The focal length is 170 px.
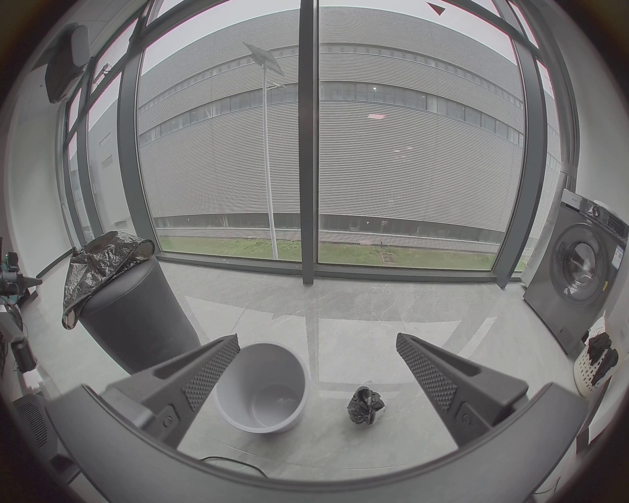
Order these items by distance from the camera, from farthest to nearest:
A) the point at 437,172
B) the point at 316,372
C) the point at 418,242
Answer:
the point at 418,242 > the point at 437,172 > the point at 316,372

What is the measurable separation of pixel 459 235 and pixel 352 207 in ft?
1.451

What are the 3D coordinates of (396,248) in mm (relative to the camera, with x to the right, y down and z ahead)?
(337, -12, 641)

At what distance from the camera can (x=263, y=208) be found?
0.660 m

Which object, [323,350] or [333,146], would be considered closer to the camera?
[323,350]

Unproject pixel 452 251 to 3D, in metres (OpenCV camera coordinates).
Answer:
(0.565, -0.001, 0.564)

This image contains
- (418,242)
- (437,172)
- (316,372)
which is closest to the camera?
(316,372)

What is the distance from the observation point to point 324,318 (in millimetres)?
494

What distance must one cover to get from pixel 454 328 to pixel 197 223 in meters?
1.145

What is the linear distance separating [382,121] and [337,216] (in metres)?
0.376

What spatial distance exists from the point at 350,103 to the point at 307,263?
580 mm

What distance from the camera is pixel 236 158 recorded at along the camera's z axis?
0.582 metres

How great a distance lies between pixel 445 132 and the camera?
1.304 feet

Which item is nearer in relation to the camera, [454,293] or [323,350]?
[323,350]

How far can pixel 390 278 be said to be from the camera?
588 millimetres

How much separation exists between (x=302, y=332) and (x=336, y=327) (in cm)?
10.5

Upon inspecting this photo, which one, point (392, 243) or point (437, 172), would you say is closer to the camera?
point (437, 172)

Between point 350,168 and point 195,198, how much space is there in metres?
0.729

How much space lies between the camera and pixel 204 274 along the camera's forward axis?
631mm

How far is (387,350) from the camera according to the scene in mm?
417

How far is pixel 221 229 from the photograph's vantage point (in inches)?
29.31

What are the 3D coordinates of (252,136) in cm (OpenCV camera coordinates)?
(-22.0, -41.5, 51.5)

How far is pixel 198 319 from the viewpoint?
1.449ft
